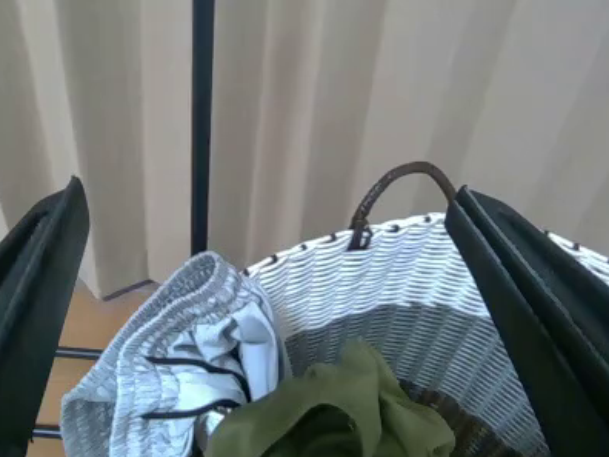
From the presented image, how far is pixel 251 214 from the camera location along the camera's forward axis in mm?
989

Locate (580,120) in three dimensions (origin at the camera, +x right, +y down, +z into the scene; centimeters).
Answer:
(42.6, -16.9, 85.1)

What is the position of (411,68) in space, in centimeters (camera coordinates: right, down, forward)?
(17.0, -25.9, 84.7)

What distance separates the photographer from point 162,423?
0.39m

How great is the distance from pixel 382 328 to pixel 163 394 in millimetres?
344

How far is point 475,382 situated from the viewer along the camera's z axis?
0.73 meters

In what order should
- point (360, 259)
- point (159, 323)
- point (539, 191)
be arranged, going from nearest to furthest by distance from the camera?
point (159, 323), point (360, 259), point (539, 191)

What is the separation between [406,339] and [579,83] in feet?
1.55

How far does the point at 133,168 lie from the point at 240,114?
0.701 feet

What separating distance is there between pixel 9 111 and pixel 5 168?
0.352 feet

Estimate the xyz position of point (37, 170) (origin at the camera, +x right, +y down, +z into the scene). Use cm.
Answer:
(-47.4, -10.4, 84.0)

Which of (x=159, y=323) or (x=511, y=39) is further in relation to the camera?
(x=511, y=39)

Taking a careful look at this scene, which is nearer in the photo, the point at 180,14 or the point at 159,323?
the point at 159,323

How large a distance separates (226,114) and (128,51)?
0.608ft

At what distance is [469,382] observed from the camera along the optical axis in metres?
0.73

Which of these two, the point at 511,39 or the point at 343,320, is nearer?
the point at 343,320

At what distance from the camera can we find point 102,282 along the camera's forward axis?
3.184ft

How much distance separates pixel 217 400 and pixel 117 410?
76 mm

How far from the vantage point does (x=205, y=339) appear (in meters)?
0.38

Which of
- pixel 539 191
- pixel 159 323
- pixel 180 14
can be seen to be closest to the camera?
pixel 159 323

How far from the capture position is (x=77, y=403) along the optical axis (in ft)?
1.38

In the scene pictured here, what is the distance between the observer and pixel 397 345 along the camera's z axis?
0.70 metres

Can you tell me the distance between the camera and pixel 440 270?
2.034ft
